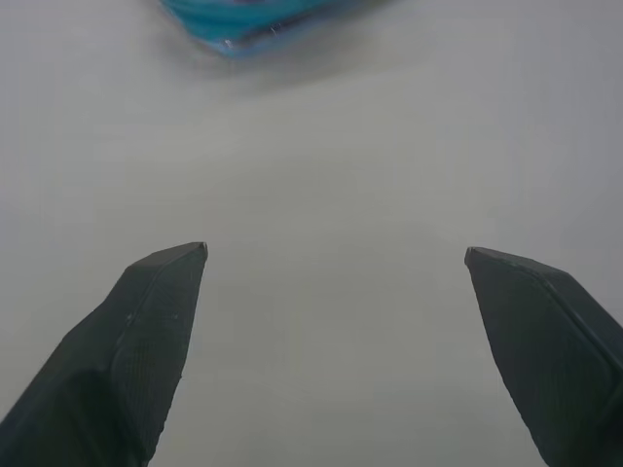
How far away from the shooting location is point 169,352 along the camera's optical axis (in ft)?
0.242

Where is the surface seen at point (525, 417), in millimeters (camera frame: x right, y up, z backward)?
(42, -36, -73)

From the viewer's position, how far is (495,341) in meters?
0.085

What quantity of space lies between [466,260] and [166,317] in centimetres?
7.5

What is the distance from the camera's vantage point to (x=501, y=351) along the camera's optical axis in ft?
0.271

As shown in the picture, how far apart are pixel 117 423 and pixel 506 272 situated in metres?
0.079

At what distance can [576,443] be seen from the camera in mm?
61

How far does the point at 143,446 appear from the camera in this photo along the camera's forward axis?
0.063 m

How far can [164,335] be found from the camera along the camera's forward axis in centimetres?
7.2

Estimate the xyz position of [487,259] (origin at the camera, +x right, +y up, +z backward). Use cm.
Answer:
(4.2, -0.6, -9.1)

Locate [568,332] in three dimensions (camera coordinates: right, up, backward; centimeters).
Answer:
(4.2, -1.6, -6.2)

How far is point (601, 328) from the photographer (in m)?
0.061

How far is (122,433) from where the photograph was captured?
0.060 meters

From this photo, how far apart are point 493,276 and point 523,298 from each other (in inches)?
0.52

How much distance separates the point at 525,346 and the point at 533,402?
1.0 cm

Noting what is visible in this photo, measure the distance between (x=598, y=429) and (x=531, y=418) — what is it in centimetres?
1.5

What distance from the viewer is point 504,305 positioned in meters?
0.081
